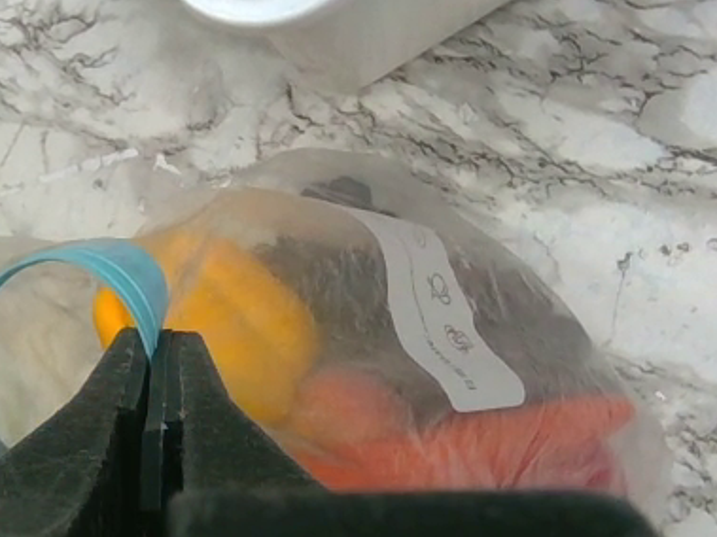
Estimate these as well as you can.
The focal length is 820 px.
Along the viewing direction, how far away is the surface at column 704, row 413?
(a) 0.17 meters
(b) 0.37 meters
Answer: b
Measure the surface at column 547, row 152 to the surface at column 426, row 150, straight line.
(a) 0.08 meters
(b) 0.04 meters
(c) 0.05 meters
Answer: c
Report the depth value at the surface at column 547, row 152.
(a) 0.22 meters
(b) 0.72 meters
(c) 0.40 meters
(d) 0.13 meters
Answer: c
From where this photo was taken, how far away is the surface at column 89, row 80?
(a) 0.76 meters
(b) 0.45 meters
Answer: b
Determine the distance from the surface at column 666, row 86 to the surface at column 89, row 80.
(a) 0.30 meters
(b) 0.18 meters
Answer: a
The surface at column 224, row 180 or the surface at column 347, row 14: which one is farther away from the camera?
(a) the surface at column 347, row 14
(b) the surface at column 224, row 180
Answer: b
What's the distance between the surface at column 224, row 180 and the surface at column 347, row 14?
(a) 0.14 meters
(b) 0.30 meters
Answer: a
